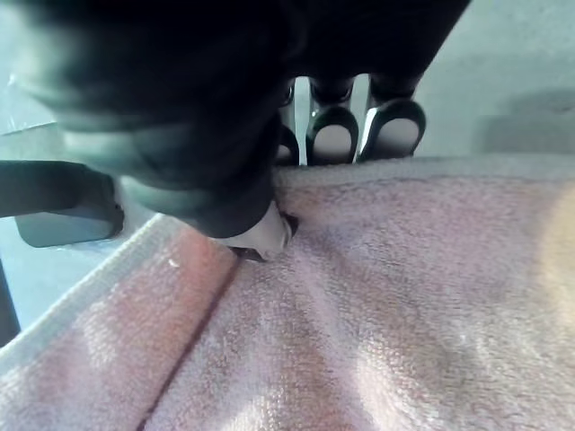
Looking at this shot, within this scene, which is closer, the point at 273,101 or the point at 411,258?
the point at 273,101

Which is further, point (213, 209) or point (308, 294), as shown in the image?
point (308, 294)

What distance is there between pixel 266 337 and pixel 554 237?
12.3 cm

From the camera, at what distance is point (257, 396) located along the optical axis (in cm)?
10.1

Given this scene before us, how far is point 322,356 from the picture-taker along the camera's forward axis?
10.2 centimetres

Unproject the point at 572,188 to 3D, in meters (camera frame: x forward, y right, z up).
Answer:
(0.109, 0.120, 0.015)

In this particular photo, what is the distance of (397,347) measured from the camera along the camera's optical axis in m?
0.096

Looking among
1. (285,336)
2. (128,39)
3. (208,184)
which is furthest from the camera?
(285,336)

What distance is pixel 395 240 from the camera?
0.101 metres

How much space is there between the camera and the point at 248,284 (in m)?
0.111

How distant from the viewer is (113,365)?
0.102m

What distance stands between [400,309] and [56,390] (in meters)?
0.128

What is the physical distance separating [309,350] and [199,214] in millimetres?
69

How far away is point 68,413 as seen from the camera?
98 millimetres

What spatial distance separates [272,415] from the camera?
0.324 feet

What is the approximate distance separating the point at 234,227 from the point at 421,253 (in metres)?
0.070

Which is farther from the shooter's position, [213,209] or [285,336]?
[285,336]

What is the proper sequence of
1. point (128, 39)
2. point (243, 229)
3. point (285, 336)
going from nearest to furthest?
1. point (128, 39)
2. point (243, 229)
3. point (285, 336)

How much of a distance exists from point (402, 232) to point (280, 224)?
0.046 meters

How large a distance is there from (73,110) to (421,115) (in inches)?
3.75

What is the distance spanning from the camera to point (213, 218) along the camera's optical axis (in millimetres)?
71

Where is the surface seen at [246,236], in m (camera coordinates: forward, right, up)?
(0.088, -0.011, -0.004)

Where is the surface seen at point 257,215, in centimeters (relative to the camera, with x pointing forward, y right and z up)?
(8.1, -0.7, 0.3)
